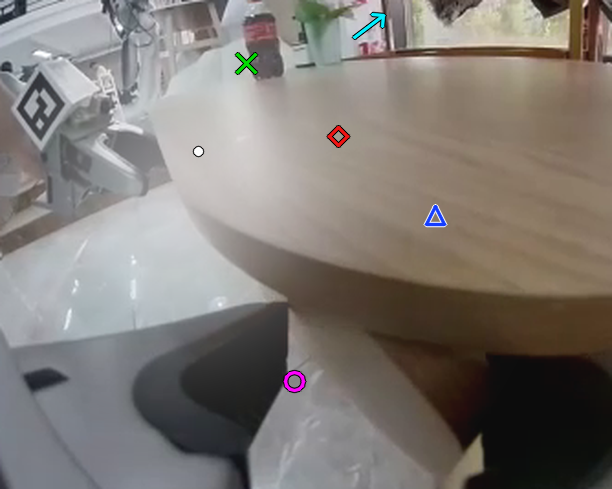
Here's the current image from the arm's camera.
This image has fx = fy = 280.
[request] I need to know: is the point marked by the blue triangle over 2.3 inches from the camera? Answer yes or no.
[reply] No.
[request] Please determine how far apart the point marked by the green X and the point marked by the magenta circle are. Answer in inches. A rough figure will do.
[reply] 70 inches.
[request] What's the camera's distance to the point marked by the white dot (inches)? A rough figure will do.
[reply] 4 inches.
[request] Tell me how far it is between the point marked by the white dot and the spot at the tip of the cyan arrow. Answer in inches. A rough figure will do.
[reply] 41 inches.
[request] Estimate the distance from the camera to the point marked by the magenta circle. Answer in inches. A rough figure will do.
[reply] 20 inches.
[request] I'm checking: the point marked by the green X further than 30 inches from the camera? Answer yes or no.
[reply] Yes.
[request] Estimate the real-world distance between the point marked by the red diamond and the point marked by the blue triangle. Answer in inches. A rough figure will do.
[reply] 2 inches.
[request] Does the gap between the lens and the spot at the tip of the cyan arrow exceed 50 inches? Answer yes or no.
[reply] No.
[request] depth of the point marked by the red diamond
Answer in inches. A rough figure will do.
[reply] 3 inches.
